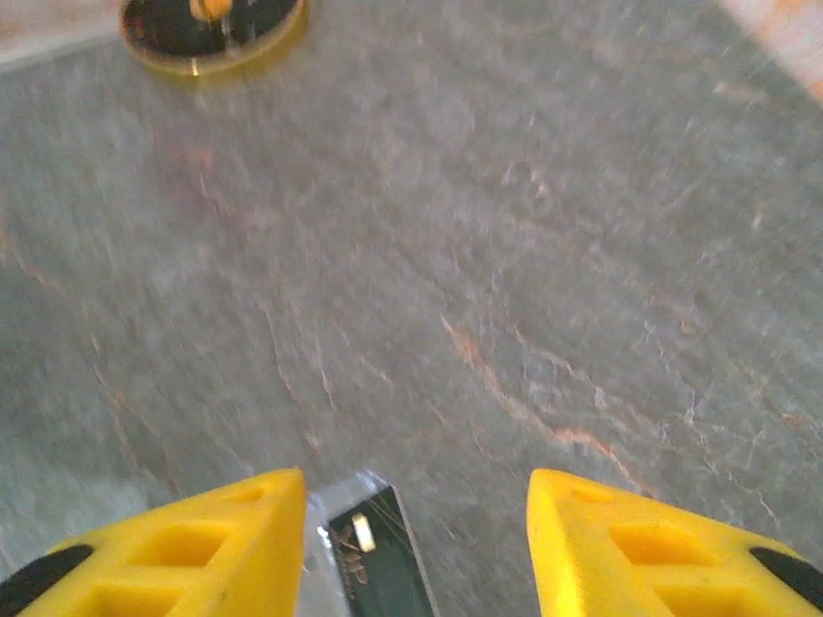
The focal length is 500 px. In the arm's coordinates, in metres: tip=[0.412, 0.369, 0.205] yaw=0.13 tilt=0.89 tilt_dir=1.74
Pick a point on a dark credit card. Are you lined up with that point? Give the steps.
Dark credit card: at (378, 568)
Where the gripper would land if lowered vertically: (434, 522)
Offset right in the picture ≈ -0.017 m
Offset up in the picture ≈ -0.017 m
Picture right, in the arm's axes = (cos(yaw), sin(yaw)) = (cos(0.13), sin(0.13)) = (0.992, 0.130)
Picture up, in the arm's axes = (-sin(yaw), cos(yaw)) = (-0.130, 0.992)
Move = offset right × picture right + offset up × picture up = -0.017 × (0.992, 0.130) + (-0.017) × (-0.130, 0.992) = (-0.015, -0.019) m
Target = tip + move = (0.412, 0.369) + (-0.015, -0.019) = (0.397, 0.350) m
Length of the move = √((-0.015)² + (-0.019)²) = 0.024 m
Lined up (within 0.02 m)? 0.024 ≥ 0.02, so no
